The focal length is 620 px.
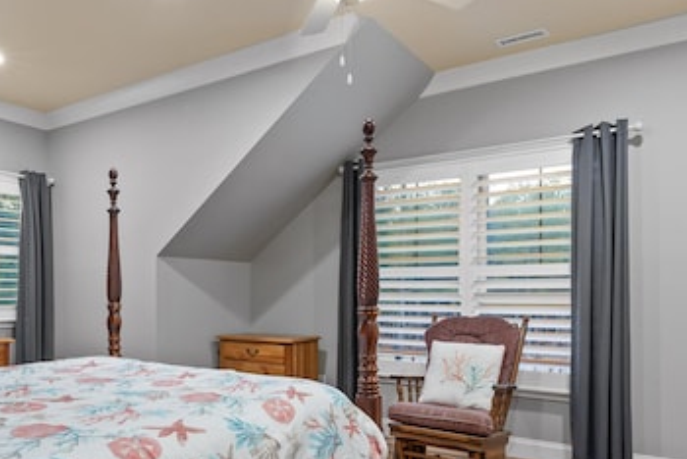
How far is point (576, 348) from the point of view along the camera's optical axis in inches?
158

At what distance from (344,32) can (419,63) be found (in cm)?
86

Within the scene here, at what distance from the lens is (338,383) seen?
4786mm

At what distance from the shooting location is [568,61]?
430 centimetres

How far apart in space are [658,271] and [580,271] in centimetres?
41

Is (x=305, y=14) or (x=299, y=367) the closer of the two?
(x=305, y=14)

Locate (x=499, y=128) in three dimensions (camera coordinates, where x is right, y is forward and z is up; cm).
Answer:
(101, 450, 66)

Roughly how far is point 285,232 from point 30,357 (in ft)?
7.65

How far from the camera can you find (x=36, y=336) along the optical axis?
4678mm

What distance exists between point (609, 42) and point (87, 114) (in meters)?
3.67

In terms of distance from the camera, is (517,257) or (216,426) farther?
(517,257)

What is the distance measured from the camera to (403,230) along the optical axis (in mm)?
4802

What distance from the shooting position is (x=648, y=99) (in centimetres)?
411

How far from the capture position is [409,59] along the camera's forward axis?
4325mm

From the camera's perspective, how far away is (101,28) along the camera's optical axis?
11.6ft

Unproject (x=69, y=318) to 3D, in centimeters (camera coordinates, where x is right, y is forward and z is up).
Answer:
(-231, 491, -75)

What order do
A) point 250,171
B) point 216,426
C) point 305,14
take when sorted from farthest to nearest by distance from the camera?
1. point 250,171
2. point 305,14
3. point 216,426

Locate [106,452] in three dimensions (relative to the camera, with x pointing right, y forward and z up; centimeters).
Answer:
(-56, 138, -53)

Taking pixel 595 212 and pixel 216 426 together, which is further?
pixel 595 212

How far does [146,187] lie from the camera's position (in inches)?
179

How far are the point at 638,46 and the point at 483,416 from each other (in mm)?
2364

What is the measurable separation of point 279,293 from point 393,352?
1105mm

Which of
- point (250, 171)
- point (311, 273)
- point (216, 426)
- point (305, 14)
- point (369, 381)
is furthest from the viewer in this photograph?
point (311, 273)
